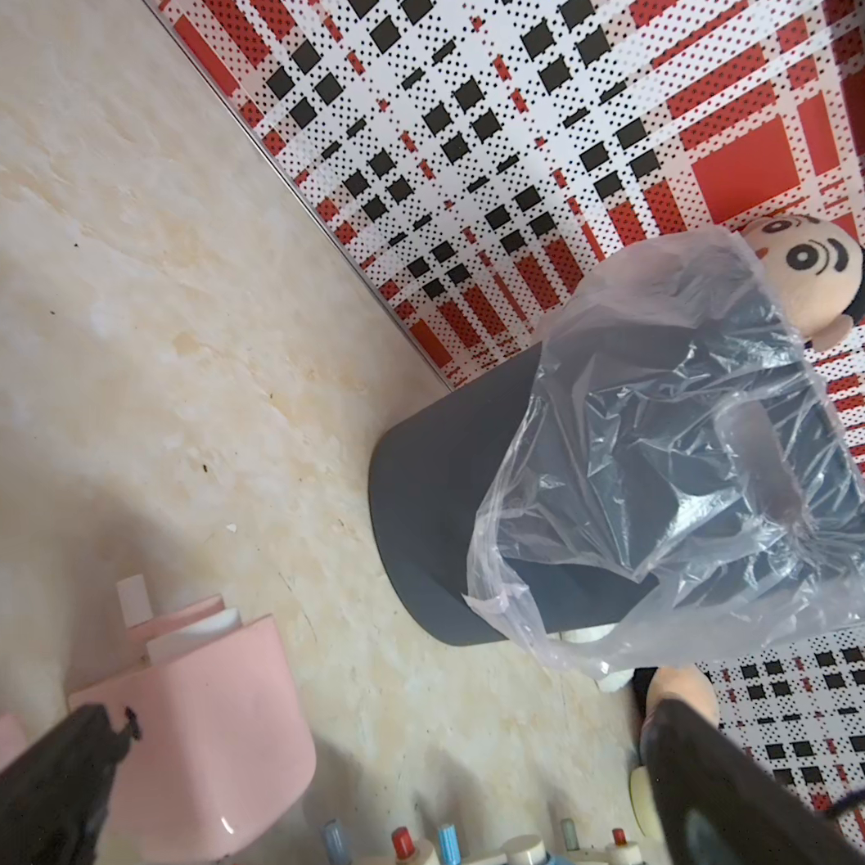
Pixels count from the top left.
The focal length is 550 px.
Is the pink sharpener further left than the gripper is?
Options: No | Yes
Yes
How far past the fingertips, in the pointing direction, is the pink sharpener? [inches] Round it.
2 inches
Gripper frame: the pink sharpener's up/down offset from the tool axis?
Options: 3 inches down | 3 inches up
3 inches down
